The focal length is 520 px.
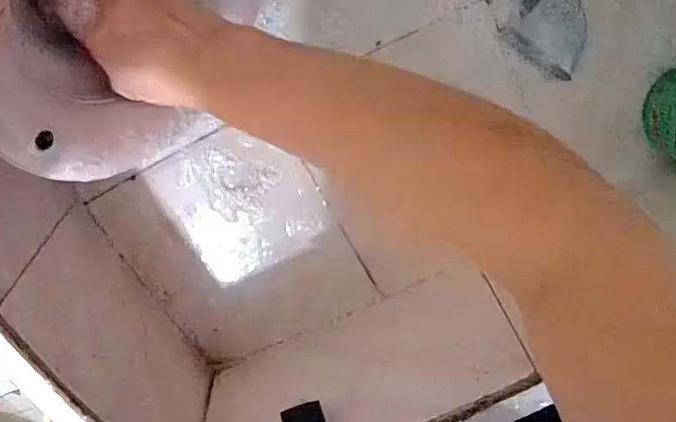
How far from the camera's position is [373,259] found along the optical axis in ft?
1.589

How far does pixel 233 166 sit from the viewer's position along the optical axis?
436 millimetres

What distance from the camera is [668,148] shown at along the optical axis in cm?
41.3

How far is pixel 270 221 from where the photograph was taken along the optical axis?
0.460 metres

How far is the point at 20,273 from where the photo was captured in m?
0.335

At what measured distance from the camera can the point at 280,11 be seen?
0.390 metres

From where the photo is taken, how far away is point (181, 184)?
442 mm

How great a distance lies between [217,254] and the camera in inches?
18.63

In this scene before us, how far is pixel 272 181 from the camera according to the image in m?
0.443
